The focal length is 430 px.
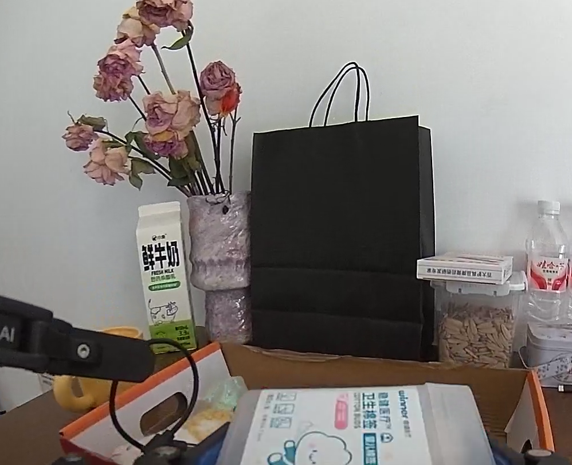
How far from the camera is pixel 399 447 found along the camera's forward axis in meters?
0.096

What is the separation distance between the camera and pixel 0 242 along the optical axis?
1237mm

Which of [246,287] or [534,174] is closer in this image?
[534,174]

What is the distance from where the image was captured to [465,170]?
1.894 ft

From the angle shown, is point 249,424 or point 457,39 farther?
point 457,39

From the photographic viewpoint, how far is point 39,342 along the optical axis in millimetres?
100

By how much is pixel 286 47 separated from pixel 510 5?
0.371 metres

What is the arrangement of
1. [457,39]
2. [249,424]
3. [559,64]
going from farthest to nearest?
[457,39] > [559,64] > [249,424]

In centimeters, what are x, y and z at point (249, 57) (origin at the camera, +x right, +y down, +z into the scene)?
(-7.6, -32.3, 73.3)

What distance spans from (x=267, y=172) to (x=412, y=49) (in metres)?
0.294

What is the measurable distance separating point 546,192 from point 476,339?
24.4 cm

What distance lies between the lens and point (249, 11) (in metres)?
0.730

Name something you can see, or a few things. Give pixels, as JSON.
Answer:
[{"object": "clear cotton swab box", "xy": [341, 449]}, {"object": "cable", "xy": [196, 385]}]

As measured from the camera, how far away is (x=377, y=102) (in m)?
0.633

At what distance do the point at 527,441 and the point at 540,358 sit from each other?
0.214 meters

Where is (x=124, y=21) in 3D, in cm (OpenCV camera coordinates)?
(-25.3, -33.3, 56.6)

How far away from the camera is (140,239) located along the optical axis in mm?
631

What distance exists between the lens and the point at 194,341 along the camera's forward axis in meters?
0.650
